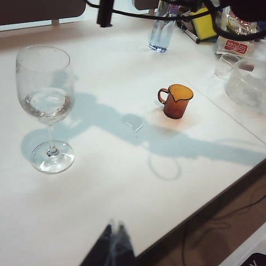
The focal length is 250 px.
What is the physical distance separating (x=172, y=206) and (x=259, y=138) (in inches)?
12.15

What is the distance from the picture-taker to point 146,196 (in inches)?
17.33

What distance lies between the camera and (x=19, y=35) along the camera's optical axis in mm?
729

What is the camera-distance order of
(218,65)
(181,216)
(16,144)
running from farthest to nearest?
(218,65), (16,144), (181,216)

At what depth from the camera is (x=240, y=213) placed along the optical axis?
1216mm

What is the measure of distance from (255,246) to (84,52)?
0.623 meters

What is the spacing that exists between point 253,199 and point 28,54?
1.299 meters

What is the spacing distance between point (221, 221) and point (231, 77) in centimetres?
75.4

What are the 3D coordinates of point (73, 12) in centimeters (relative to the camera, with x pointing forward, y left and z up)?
(80.4, 18.8, 37.9)

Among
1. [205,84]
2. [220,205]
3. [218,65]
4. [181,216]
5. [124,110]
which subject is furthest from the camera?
[220,205]

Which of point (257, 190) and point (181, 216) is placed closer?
point (181, 216)

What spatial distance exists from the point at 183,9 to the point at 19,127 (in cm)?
73.5

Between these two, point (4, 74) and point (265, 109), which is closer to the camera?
point (4, 74)

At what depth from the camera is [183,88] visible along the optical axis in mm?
590

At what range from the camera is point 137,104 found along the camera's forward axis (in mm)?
610

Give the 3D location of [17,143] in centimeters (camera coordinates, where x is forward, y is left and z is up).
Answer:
(47.3, 21.3, -1.9)

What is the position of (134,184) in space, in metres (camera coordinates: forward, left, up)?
(0.453, -0.003, -0.092)

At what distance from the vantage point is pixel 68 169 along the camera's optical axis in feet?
1.484

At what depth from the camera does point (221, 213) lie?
3.929ft

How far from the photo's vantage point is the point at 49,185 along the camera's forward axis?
42.4 centimetres

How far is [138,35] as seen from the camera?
862mm

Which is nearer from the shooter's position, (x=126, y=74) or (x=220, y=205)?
(x=126, y=74)

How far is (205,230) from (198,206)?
0.778 metres
